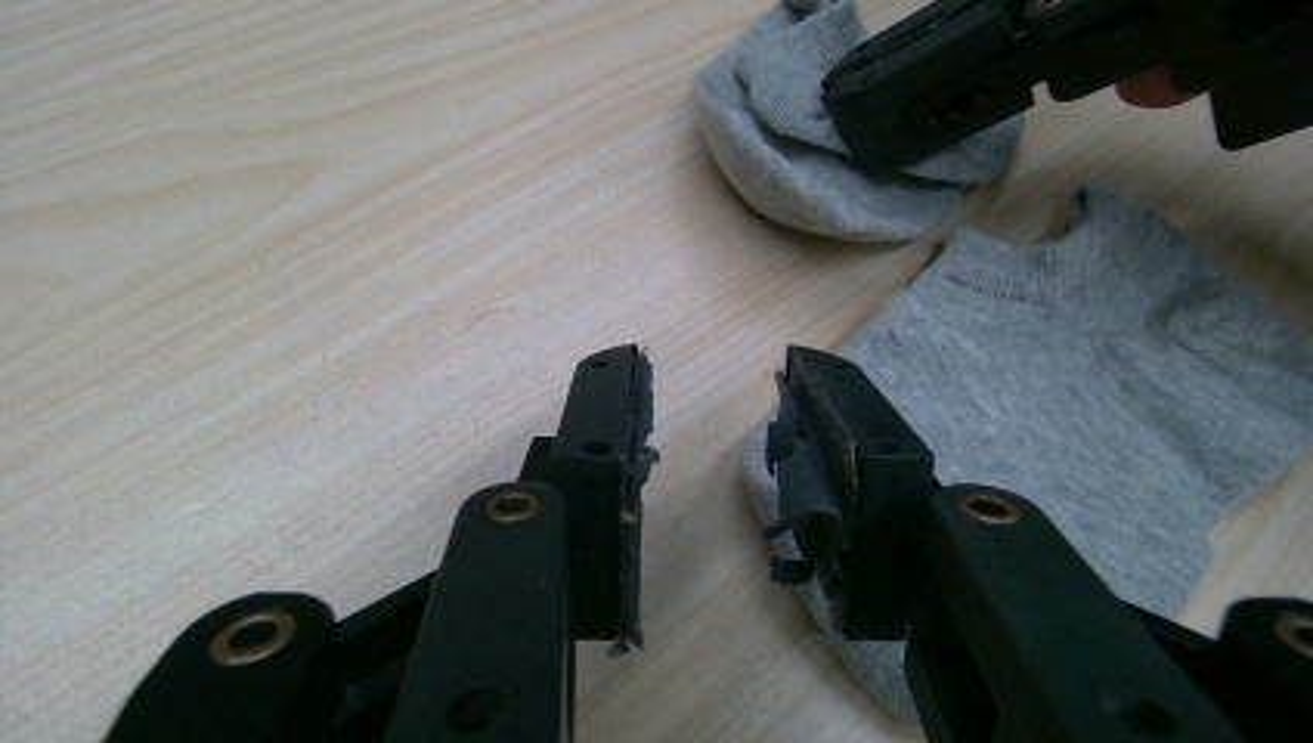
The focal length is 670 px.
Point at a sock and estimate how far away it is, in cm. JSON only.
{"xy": [1097, 379], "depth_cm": 15.3}
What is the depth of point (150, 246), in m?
0.142
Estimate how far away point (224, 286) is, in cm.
13.9
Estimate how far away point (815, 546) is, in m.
0.080
